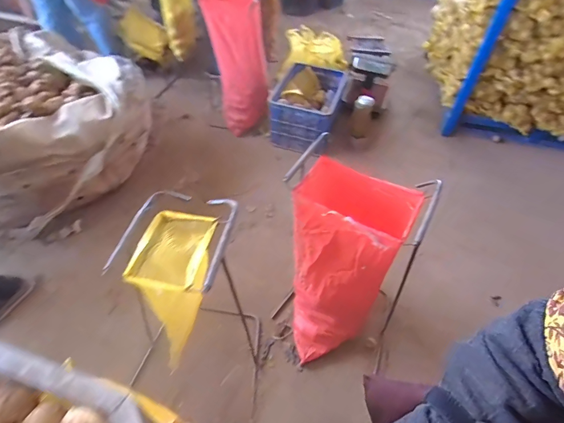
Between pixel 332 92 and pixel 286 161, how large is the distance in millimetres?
625

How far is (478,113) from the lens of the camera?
7.793 feet

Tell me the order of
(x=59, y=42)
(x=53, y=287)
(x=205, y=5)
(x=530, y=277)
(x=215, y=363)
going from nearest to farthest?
(x=215, y=363)
(x=53, y=287)
(x=530, y=277)
(x=205, y=5)
(x=59, y=42)

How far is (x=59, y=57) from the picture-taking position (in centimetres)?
178.0

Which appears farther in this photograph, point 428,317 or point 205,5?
point 205,5

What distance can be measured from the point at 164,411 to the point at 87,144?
109.5 cm

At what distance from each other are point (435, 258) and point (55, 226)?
1.764m

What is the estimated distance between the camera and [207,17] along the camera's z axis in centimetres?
188.8

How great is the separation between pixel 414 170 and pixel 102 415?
1862 millimetres

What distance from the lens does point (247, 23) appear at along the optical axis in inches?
71.89

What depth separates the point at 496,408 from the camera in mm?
296

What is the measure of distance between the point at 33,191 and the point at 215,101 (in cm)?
143.3

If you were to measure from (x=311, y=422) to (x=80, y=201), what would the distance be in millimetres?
1373

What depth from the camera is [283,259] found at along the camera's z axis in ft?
5.423

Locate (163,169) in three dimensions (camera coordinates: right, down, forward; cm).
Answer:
(-66.4, -24.0, 195.7)

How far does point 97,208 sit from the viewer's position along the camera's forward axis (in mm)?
1703

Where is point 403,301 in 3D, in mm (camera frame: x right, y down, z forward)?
(530, 390, 1471)

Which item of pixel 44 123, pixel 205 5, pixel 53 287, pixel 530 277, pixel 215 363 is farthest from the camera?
pixel 205 5

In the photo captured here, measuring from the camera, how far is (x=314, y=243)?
1.018 meters

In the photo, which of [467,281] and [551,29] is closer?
[467,281]

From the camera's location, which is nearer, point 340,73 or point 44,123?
point 44,123

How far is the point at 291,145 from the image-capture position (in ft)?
7.002

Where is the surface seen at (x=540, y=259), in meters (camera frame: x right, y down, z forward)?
(1.335, 0.248, 1.722)
